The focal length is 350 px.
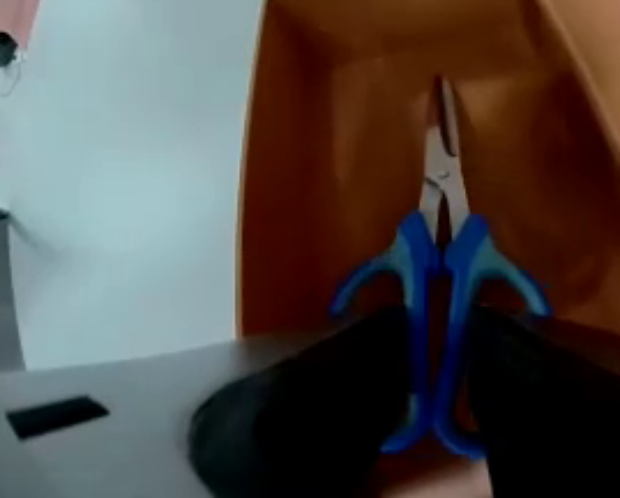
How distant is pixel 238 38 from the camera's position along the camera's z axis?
230 mm

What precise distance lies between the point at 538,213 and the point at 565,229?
0.015m

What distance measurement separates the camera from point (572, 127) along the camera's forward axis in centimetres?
12.5

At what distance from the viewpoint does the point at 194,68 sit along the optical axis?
0.237 m

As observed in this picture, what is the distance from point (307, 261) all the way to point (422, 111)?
0.090m

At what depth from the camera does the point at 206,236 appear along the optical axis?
0.656ft

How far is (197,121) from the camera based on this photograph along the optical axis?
0.728ft

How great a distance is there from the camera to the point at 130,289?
0.214 metres

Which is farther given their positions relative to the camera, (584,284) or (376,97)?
(376,97)

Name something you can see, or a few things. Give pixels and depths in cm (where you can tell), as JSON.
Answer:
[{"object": "scissors", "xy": [439, 252]}, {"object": "orange container", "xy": [300, 160], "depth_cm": 16.3}]

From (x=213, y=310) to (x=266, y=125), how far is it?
99 millimetres

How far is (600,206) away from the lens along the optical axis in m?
0.118

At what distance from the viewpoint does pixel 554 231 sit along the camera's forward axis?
0.128 meters

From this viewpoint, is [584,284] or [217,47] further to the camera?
[217,47]

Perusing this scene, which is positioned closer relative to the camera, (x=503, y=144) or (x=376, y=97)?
(x=503, y=144)

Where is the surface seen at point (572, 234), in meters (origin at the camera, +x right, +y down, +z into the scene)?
(0.111, 0.000, 0.124)

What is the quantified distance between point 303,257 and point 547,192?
0.371 ft

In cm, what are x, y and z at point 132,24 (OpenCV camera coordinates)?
(-18.1, -19.1, 28.8)
